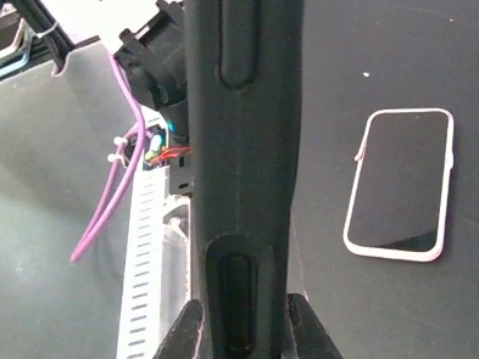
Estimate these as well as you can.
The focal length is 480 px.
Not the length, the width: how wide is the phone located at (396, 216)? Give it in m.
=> 0.077
